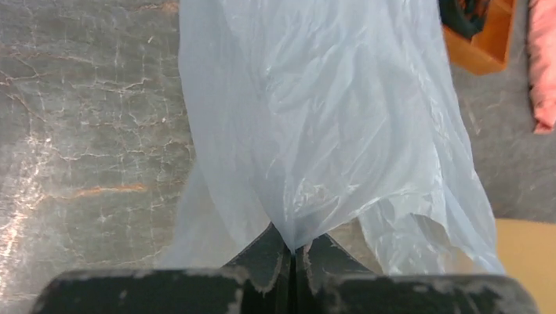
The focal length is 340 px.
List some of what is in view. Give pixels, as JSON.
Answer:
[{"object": "film", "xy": [323, 111]}]

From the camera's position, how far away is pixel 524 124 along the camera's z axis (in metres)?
0.594

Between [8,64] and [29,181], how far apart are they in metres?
0.089

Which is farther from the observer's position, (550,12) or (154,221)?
(550,12)

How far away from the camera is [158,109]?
0.315 meters

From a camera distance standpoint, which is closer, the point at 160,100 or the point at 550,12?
the point at 160,100

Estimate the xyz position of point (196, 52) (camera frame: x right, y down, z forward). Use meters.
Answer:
(-0.075, -0.097, 0.322)

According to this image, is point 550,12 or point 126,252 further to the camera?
point 550,12

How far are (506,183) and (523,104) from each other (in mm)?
152

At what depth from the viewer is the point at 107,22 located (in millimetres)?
296

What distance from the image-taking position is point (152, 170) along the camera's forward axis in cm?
31.3

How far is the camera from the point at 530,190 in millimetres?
609

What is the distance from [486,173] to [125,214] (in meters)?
0.538

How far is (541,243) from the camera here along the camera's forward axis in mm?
394

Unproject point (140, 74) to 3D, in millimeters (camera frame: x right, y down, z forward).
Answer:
(-120, -72, 308)

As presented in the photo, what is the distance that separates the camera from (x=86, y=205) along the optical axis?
0.952ft

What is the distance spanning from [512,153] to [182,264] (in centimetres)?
58.0

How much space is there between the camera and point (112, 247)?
0.299 m
